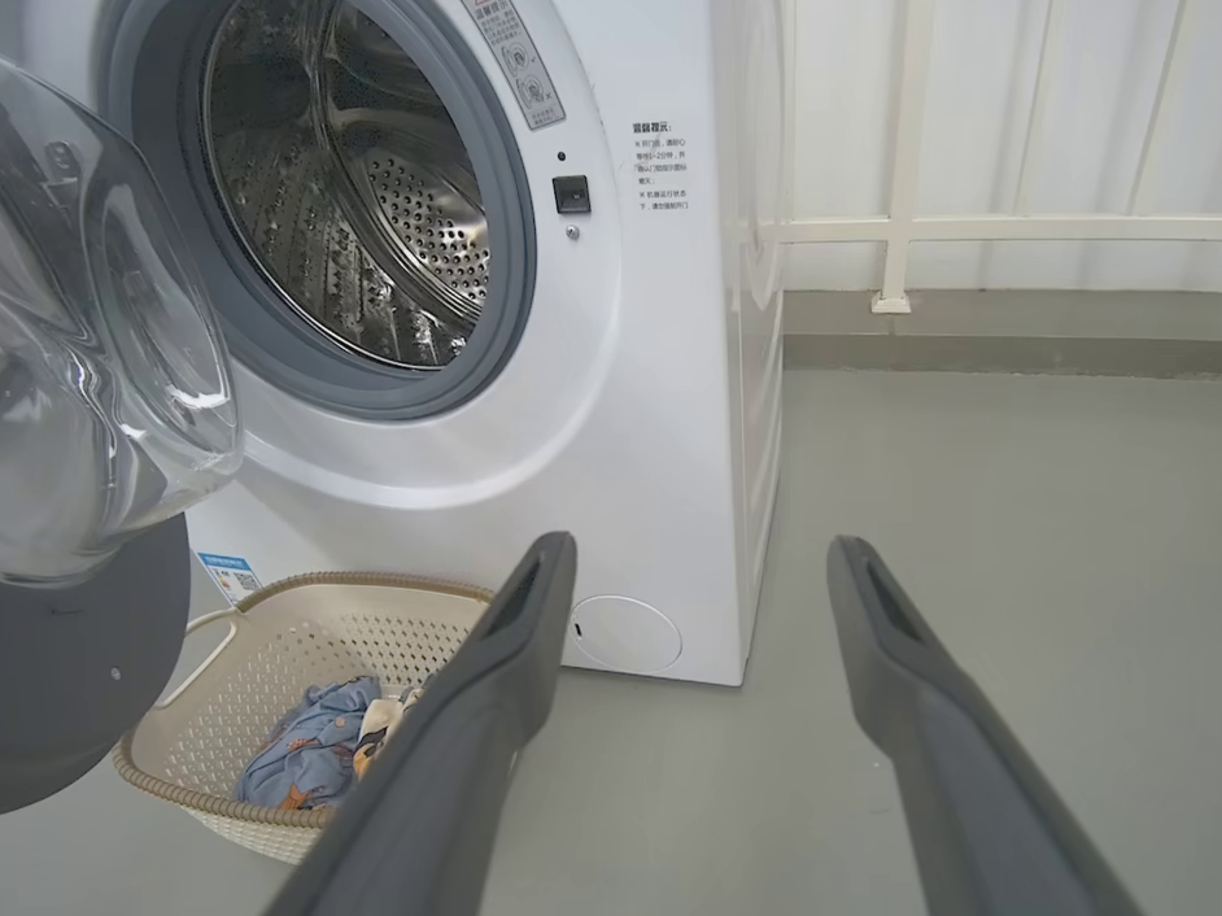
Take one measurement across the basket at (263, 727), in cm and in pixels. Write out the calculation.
Actual span: about 22.6 cm
Edges: (196, 817), (378, 574)
Span in pixels = sqrt((378 - 196)^2 + (817 - 574)^2) = 304 px
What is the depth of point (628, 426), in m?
0.448
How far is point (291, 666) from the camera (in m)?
0.605
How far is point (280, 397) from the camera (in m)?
0.527
